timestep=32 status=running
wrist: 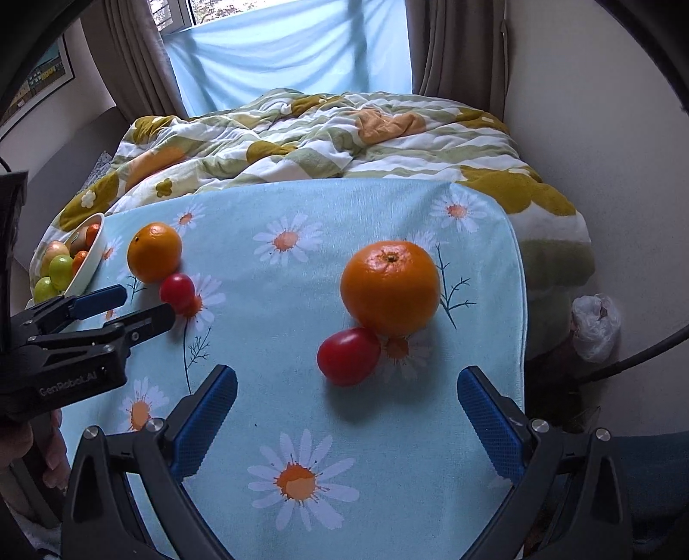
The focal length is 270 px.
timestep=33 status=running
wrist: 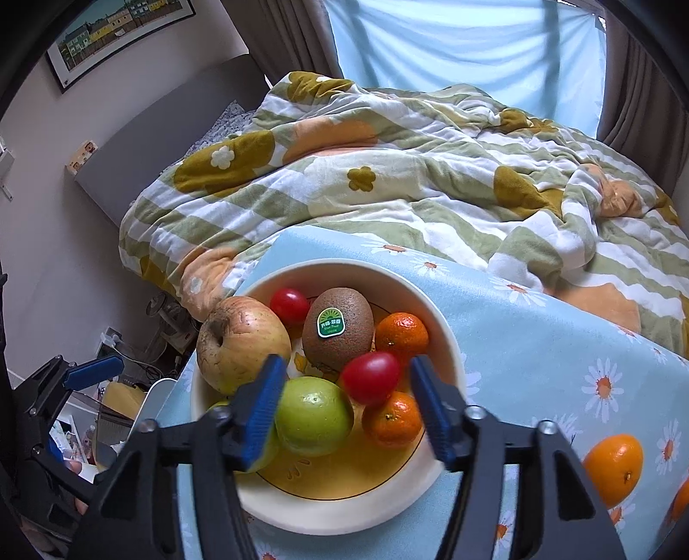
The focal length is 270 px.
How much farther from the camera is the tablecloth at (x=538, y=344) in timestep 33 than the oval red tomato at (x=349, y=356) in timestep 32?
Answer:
1.2 inches
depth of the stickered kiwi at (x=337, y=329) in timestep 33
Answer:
about 6.5 inches
